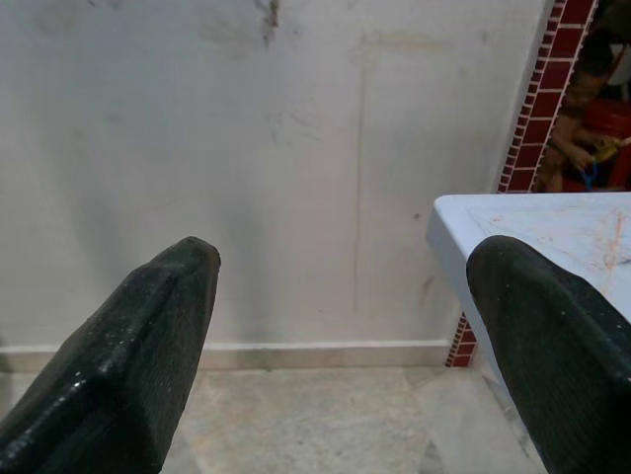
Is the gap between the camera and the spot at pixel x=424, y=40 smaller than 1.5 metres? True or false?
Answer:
True
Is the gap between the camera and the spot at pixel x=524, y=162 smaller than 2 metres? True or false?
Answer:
True
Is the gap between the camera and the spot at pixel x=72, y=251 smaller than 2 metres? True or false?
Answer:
True
